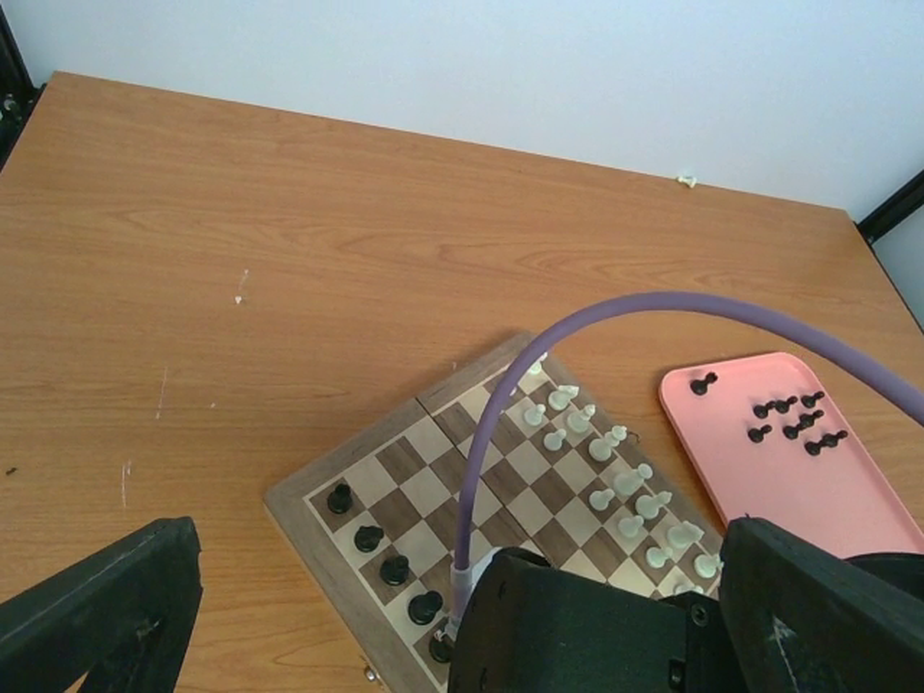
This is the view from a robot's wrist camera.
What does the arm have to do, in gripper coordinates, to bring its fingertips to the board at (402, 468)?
Left 1.8 in, then down 7.7 in, then forward 11.3 in.
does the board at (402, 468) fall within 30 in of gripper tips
Yes.
